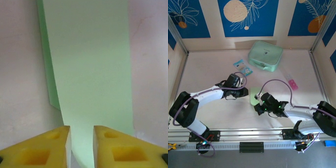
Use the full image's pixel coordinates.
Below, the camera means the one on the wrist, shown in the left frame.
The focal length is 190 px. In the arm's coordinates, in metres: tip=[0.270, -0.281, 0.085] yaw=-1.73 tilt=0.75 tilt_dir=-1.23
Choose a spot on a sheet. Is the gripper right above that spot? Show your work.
Sheet: pixel (88, 54)
Spot straight below the gripper: (24, 102)
Offset right in the image ≈ 0.063 m
Offset up in the image ≈ 0.033 m
Image right, in the arm's axes = (cos(yaw), sin(yaw)) = (cos(-1.73), sin(-1.73)) = (-0.159, -0.987)
Image up, in the arm's axes = (-sin(yaw), cos(yaw)) = (0.987, -0.159)
Move = offset right × image right + offset up × image up = 0.063 × (-0.159, -0.987) + 0.033 × (0.987, -0.159) = (0.023, -0.067) m
Goal = tip + move = (0.270, -0.281) + (0.023, -0.067) = (0.293, -0.348) m
Distance to move = √(0.023² + (-0.067)²) = 0.071 m
Lined up (within 0.02 m)? 0.071 ≥ 0.02, so no
